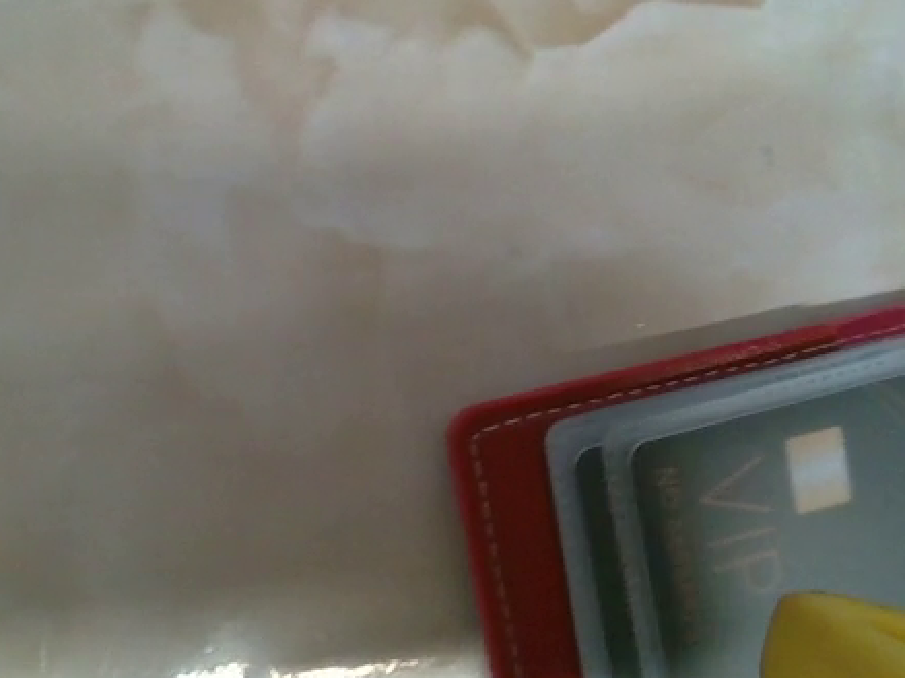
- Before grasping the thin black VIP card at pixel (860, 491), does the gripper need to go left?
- nope
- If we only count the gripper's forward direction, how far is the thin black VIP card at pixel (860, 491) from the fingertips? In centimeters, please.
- 2.6 centimeters
